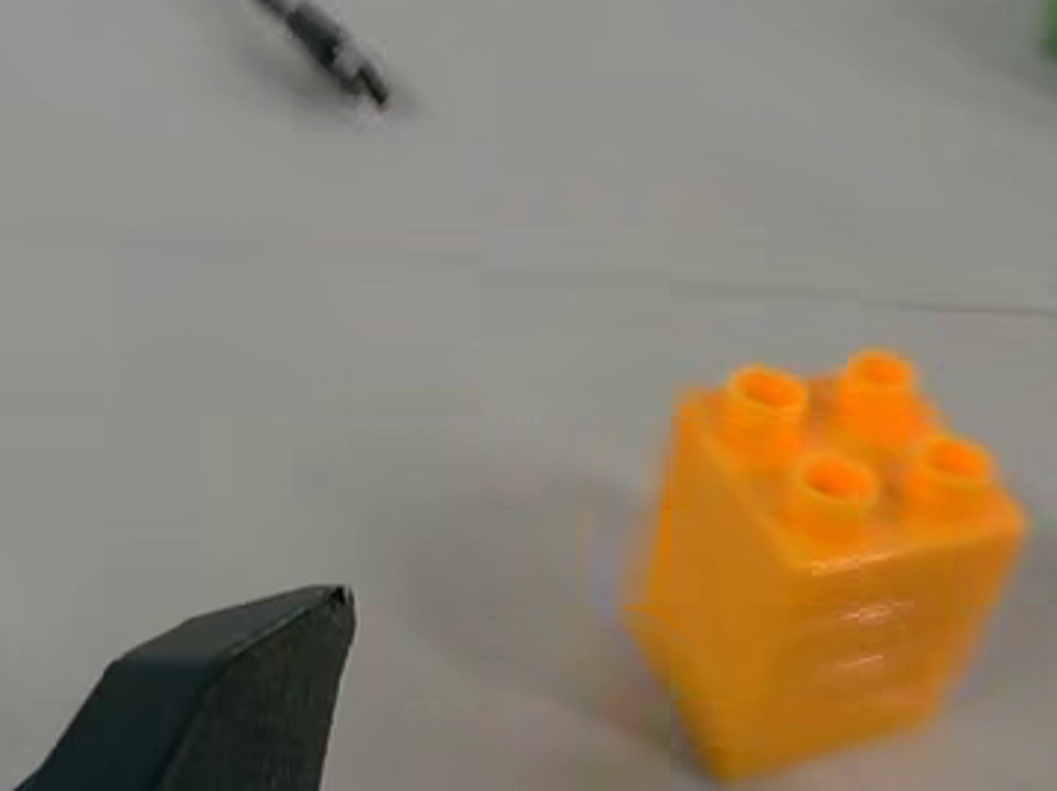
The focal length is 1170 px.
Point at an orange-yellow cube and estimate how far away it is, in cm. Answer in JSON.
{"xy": [825, 562], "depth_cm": 12.9}
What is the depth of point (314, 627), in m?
0.094
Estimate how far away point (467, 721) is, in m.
0.148
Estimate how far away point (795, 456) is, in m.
0.140
